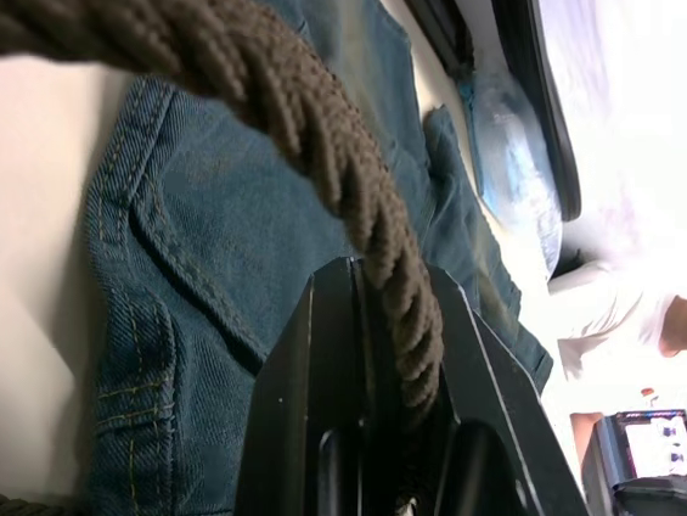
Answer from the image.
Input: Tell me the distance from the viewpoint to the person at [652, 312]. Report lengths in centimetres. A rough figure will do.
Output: About 99 cm
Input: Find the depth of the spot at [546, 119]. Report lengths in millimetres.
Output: About 595 mm
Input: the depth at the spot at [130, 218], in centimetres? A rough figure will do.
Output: About 16 cm
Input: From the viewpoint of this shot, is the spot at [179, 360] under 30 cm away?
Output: Yes
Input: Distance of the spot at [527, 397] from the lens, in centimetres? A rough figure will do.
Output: About 6 cm
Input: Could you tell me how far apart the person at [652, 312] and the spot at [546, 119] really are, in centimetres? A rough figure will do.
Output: About 63 cm
